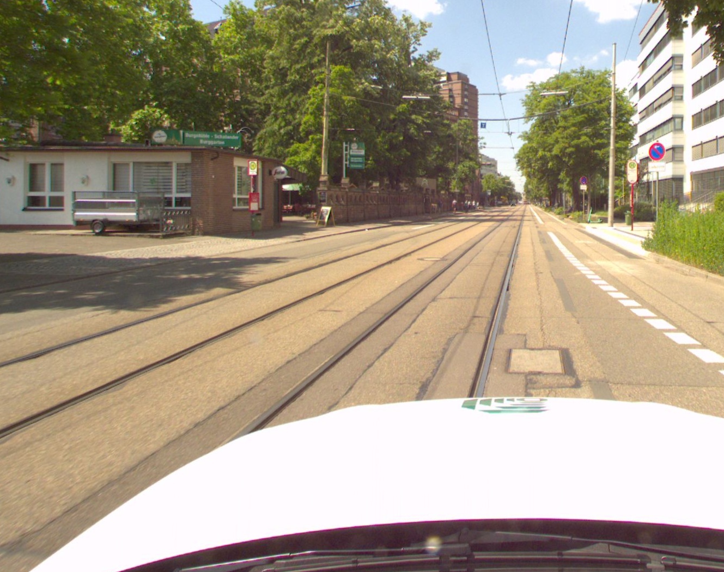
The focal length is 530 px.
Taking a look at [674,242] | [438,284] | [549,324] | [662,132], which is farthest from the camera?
[662,132]

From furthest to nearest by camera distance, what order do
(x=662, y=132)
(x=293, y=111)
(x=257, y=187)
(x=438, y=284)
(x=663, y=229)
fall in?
(x=662, y=132)
(x=293, y=111)
(x=257, y=187)
(x=663, y=229)
(x=438, y=284)

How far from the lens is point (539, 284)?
9.26 m

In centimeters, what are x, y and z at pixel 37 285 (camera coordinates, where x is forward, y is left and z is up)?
(1155, 561, 15)

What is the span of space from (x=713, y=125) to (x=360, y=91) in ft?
99.5

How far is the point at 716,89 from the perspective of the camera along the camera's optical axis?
37673mm

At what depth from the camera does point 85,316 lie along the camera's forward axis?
8265 mm

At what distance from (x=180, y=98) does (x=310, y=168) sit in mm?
22560

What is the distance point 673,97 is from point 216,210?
148 feet

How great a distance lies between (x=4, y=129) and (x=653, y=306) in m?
15.7

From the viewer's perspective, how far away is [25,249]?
1785 cm

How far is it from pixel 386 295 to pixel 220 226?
1624cm

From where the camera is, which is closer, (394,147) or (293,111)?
(293,111)

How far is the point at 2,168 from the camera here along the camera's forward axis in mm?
24944

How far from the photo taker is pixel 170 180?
75.6 feet

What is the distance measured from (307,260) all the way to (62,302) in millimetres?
5886

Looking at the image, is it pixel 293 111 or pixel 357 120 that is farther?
pixel 293 111

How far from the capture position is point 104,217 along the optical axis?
21851 mm

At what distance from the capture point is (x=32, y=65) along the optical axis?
14.7 metres

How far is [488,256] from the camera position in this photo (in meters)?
14.6

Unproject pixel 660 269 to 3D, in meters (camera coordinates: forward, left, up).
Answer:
(11.51, -7.12, 0.26)

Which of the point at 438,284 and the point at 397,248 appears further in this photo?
the point at 397,248

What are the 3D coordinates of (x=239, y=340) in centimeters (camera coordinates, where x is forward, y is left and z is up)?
(658, 125, -55)
